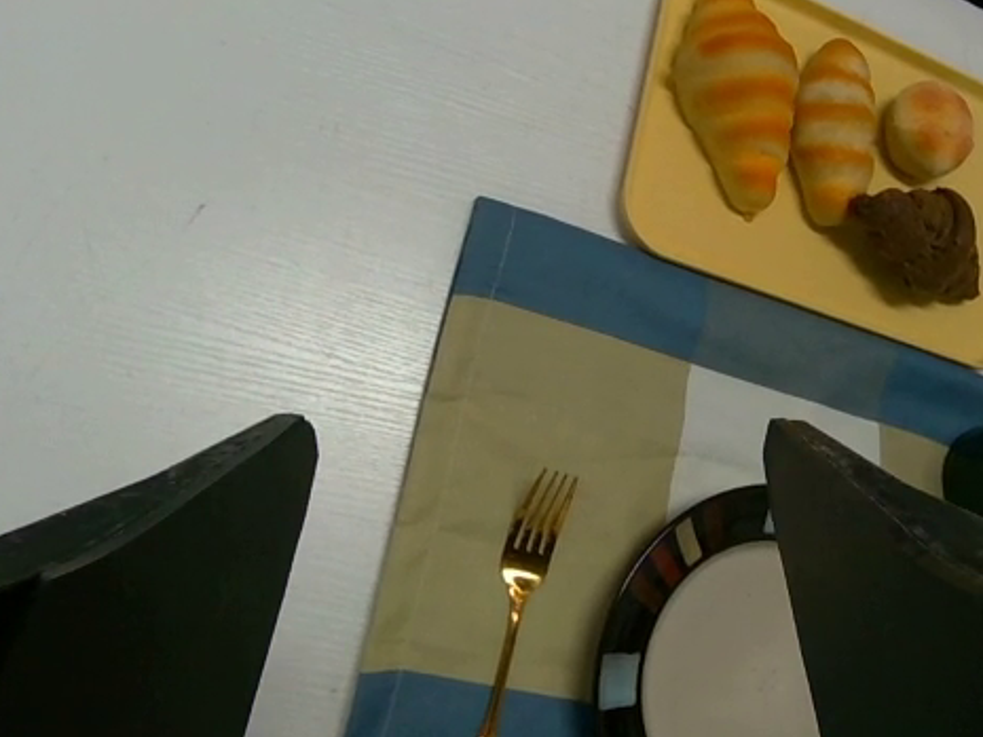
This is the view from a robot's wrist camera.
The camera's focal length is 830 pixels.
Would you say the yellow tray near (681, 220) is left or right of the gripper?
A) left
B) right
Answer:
B
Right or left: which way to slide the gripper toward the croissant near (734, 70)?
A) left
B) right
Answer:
B
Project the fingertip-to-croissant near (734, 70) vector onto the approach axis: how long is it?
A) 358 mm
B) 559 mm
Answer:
A
